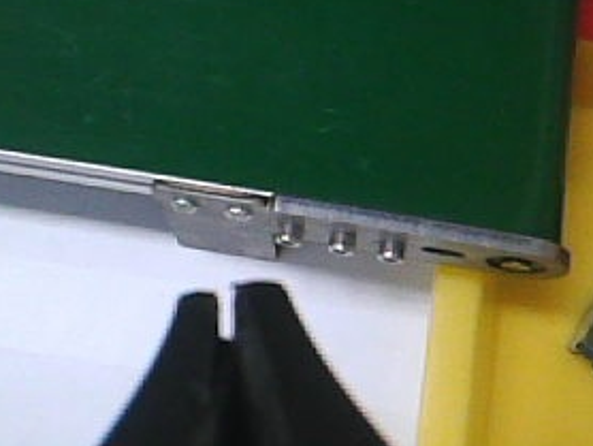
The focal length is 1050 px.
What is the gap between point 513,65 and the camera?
298 mm

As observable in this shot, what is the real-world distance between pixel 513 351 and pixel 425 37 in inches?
4.27

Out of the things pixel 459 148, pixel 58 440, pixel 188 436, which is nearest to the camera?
pixel 188 436

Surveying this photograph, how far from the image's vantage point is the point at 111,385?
348mm

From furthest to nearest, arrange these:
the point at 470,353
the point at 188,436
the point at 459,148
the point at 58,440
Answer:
the point at 58,440, the point at 470,353, the point at 459,148, the point at 188,436

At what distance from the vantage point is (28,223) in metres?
0.362

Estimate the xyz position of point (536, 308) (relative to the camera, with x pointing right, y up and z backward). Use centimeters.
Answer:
(7.6, -2.6, -35.0)

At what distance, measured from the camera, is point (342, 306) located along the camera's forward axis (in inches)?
13.97

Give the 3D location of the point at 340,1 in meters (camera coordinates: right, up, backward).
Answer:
(0.013, 0.064, -0.303)

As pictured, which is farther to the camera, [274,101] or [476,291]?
[476,291]

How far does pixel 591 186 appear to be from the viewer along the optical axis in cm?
36.0

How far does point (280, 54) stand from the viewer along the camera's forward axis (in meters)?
0.299

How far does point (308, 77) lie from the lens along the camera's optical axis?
0.975 feet

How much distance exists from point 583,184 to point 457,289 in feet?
0.227

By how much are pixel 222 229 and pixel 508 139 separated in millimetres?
89

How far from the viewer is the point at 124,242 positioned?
0.360 m

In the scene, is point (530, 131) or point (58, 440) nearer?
point (530, 131)

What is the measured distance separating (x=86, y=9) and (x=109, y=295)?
102mm

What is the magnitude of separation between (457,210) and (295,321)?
18.8 centimetres

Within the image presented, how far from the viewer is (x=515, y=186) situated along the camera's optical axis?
29.0cm

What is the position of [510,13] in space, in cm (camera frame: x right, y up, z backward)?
(6.1, 6.0, -30.1)

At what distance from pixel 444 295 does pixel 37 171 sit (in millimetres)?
125

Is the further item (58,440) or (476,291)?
(58,440)
